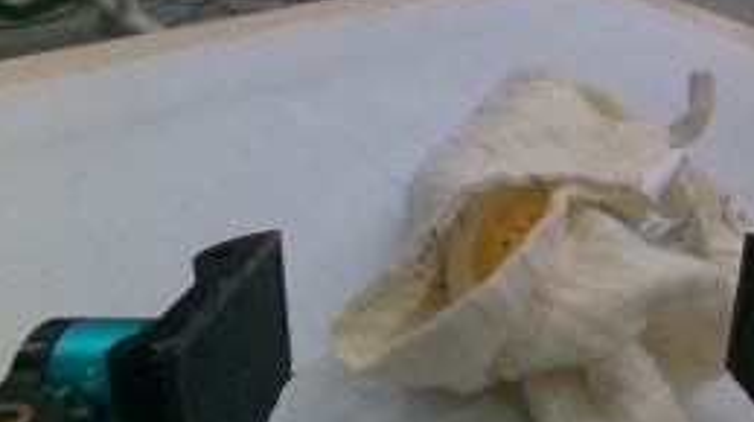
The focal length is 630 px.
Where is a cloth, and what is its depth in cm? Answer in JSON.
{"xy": [528, 295], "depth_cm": 16.1}
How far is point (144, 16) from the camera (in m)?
1.741
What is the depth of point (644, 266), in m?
0.161
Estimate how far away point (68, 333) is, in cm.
8.1
